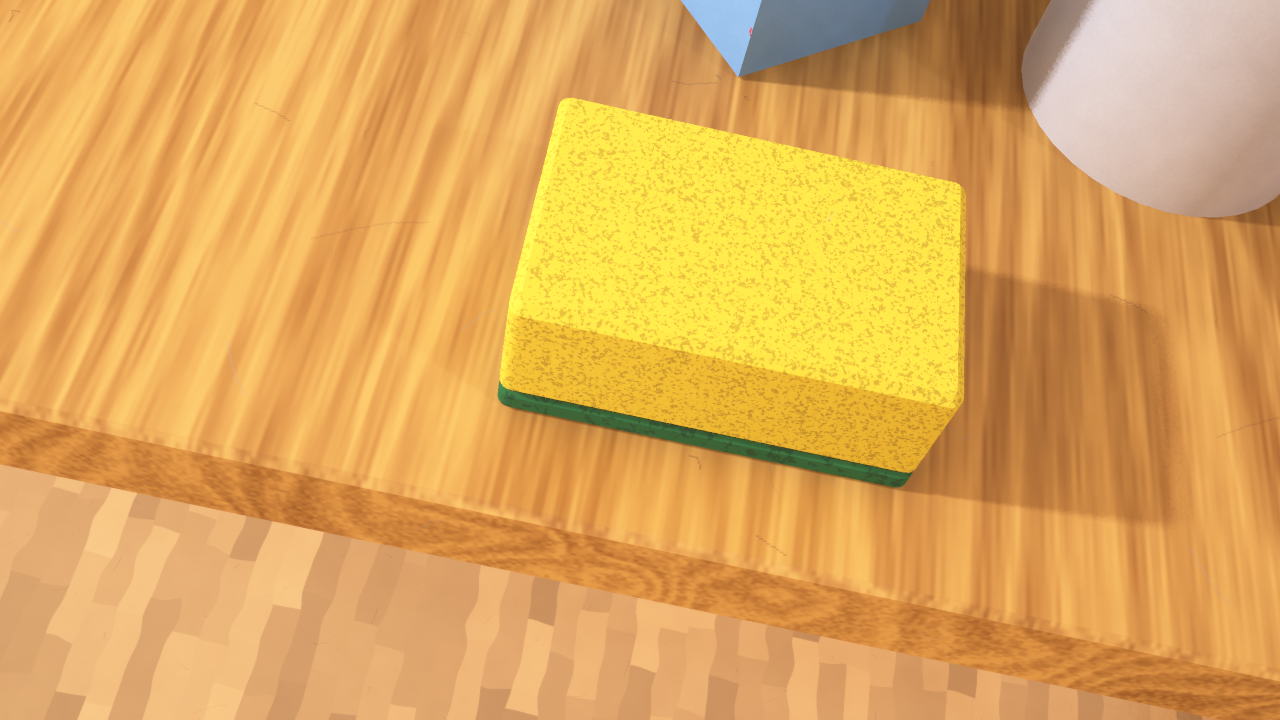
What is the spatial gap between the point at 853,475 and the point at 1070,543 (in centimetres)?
5.0

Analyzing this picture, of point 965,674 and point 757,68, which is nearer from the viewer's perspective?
point 757,68

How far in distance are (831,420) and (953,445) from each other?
0.04 m

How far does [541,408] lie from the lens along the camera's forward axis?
0.925 ft

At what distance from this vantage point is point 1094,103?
337mm

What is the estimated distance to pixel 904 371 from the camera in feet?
0.85

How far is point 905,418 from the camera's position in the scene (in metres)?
0.26

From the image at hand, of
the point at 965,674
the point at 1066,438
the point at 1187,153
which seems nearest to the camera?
the point at 1066,438

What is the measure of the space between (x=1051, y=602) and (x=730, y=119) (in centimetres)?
14.4

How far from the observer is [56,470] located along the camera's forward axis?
0.942 ft

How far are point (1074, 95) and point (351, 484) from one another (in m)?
0.21

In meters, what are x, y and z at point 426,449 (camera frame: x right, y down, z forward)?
(-0.045, 0.019, 0.276)

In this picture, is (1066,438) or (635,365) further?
(1066,438)

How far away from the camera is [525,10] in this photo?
350 mm

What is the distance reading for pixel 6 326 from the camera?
0.28 m

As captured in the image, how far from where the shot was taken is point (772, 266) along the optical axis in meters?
0.27

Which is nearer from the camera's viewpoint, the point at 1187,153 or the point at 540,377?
the point at 540,377

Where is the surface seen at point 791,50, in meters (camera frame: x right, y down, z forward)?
(0.040, -0.082, 0.351)

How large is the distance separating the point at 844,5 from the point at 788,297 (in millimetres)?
117

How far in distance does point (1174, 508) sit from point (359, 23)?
0.23m

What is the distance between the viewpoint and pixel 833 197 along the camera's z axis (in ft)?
0.92

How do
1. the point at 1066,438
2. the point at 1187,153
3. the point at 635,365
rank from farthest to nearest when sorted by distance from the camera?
the point at 1187,153
the point at 1066,438
the point at 635,365

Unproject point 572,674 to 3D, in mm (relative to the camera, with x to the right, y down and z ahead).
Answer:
(-45, 210, 878)
